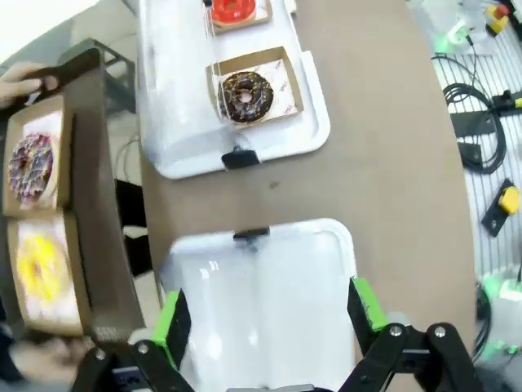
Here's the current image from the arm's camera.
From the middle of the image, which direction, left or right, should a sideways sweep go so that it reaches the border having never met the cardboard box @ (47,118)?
Right.
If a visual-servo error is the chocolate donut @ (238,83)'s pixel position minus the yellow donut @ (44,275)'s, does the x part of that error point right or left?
Right.
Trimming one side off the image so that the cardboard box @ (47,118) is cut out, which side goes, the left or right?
Left.
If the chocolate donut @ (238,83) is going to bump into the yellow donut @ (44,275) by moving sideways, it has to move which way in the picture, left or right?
Left.
